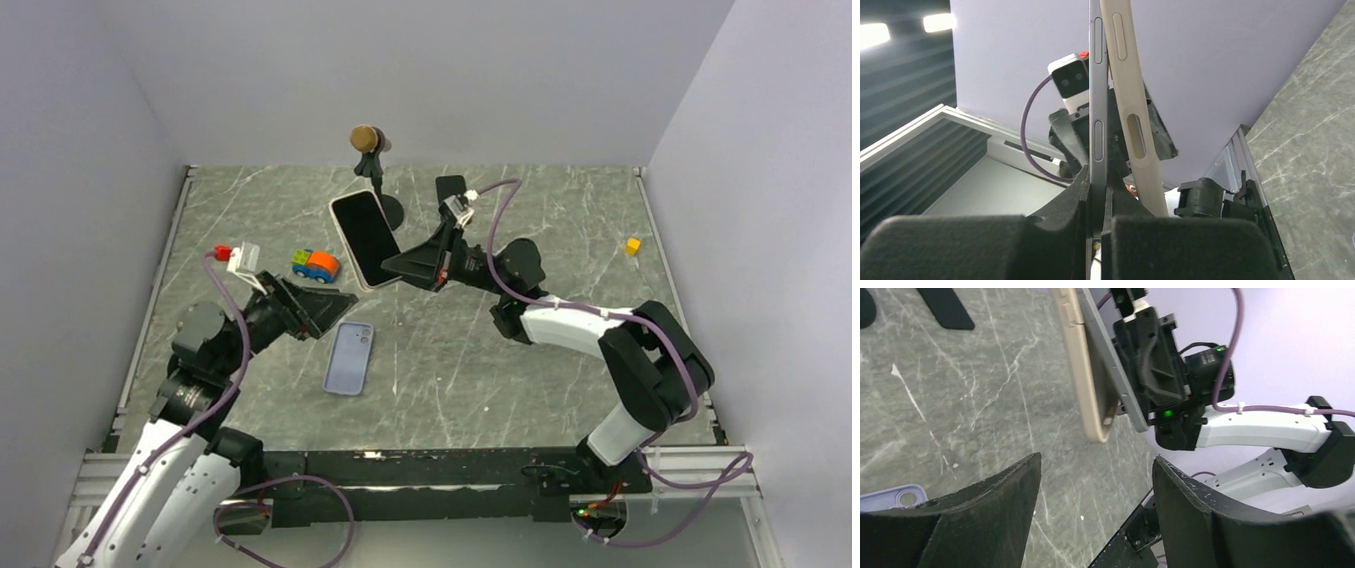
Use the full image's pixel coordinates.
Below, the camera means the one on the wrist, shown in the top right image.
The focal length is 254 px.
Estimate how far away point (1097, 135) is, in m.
0.11
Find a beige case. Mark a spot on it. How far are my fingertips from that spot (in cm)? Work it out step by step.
Where the fingertips would meet: at (1102, 170), depth ≈ 14.9 cm
Beige case: at (1128, 105), depth ≈ 10.2 cm
Ahead = object depth − fingertip depth = 10.2 − 14.9 = -4.7 cm
Right of the fingertips ≈ 1.2 cm
Down from the fingertips ≈ -3.2 cm
Straight-line distance = √(ahead² + right² + down²) = √((-4.7)² + 1.2² + (-3.2)²) = 5.8 cm
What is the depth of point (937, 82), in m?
2.47
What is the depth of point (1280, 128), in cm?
51.5
